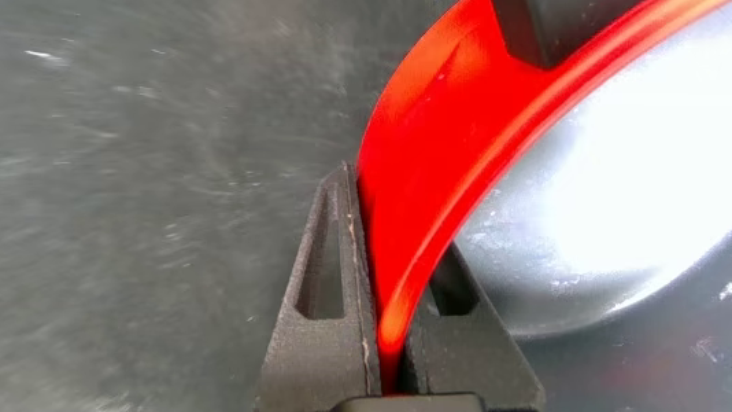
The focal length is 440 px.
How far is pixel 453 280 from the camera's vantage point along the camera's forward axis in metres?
0.09

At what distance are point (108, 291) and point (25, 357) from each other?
0.04 metres

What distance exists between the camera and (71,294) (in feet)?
0.56

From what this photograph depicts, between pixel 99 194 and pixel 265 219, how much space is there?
64mm

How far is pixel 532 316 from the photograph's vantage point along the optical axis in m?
0.17

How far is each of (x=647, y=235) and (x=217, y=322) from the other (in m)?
0.17

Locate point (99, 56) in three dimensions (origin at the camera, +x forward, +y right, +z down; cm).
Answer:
(14.3, -9.1, -5.1)

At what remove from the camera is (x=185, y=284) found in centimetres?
18.0

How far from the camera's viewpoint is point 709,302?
0.516 feet

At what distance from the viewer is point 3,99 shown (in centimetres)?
14.0

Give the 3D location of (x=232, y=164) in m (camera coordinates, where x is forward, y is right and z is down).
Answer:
(0.169, -0.052, -0.016)

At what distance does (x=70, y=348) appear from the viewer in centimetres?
17.5

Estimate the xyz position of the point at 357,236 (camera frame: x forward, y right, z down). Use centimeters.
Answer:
(9.4, -0.2, 0.6)

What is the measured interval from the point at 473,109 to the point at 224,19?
0.11 metres

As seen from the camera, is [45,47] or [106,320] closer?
[45,47]

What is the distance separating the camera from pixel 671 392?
0.15 meters

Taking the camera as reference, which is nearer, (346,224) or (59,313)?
(346,224)

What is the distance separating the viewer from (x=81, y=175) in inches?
6.12

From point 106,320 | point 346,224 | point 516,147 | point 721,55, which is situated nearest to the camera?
point 516,147

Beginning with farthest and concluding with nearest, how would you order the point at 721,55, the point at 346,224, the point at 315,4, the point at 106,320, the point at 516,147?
1. the point at 106,320
2. the point at 315,4
3. the point at 721,55
4. the point at 346,224
5. the point at 516,147

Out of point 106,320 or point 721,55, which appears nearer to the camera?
point 721,55

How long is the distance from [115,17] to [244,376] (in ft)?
0.51

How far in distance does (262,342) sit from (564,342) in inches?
4.79
